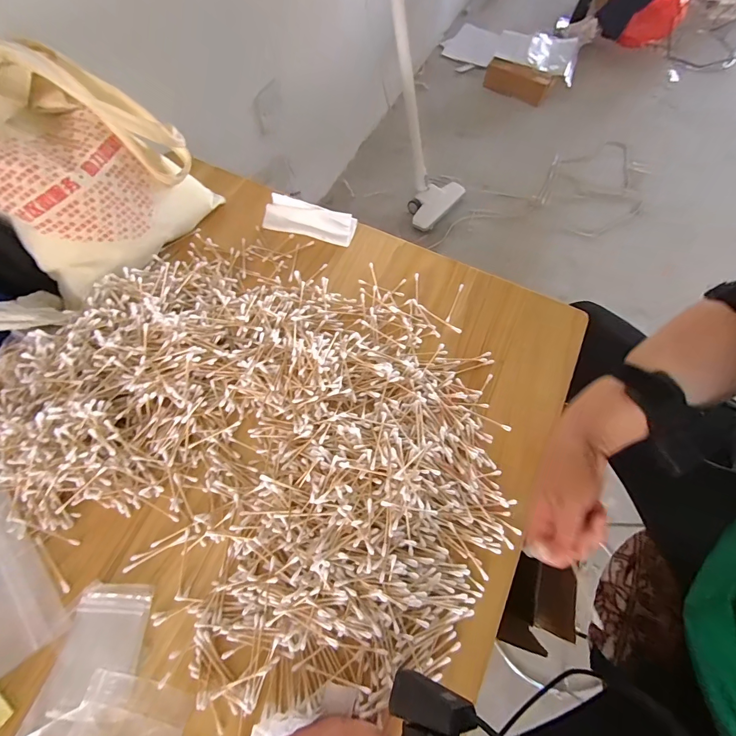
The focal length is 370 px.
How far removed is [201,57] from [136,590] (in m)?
1.243

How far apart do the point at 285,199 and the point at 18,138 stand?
0.319 m

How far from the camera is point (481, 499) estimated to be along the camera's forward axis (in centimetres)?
43.9

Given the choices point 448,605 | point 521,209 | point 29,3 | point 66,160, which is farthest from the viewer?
point 521,209

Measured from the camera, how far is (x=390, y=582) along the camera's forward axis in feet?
1.266

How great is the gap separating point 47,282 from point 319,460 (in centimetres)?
46.1

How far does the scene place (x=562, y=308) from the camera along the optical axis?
22.08 inches

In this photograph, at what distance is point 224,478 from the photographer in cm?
45.0

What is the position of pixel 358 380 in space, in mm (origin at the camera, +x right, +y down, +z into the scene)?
(-13, 17, 492)

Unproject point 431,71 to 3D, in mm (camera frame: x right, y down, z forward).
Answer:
(276, -1284, 1580)

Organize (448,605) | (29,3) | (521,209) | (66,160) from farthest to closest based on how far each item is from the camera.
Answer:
1. (521,209)
2. (29,3)
3. (66,160)
4. (448,605)

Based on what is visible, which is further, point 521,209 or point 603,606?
point 521,209

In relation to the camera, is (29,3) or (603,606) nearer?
(603,606)

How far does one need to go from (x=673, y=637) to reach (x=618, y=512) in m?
0.450

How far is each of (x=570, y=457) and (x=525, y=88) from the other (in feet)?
5.775

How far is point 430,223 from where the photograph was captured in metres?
1.244

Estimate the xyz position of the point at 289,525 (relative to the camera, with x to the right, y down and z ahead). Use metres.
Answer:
(-0.088, 0.177, 0.410)

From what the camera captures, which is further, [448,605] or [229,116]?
[229,116]

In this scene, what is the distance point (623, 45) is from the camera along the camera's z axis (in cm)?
171.6

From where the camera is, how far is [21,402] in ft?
1.492

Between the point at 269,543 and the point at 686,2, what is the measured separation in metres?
2.666

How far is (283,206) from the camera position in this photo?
594 mm

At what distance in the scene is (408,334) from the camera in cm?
51.9
